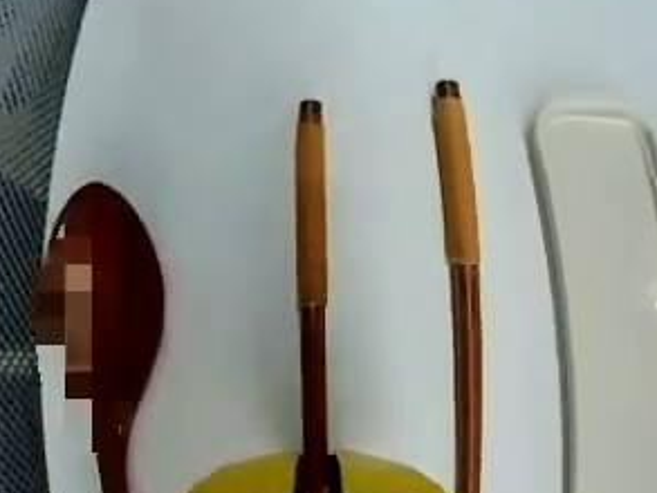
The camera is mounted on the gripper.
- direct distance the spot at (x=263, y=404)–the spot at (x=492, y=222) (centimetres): 8.7
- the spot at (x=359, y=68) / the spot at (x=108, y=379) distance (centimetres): 12.6
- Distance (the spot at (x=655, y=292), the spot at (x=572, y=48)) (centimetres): 9.9
